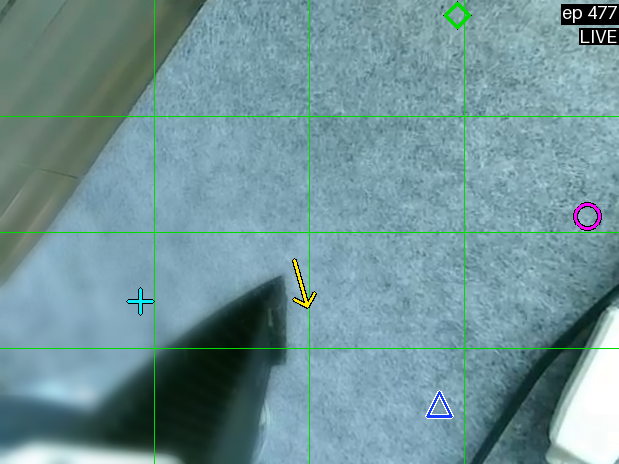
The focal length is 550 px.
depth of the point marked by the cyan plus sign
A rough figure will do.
approximately 27 cm

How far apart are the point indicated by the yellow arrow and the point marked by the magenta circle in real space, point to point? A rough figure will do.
approximately 11 cm

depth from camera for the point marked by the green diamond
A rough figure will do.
approximately 22 cm

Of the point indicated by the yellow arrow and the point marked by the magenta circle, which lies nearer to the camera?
the point marked by the magenta circle

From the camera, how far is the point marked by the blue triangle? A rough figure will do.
approximately 22 cm

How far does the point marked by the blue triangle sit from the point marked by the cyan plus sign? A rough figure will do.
approximately 14 cm

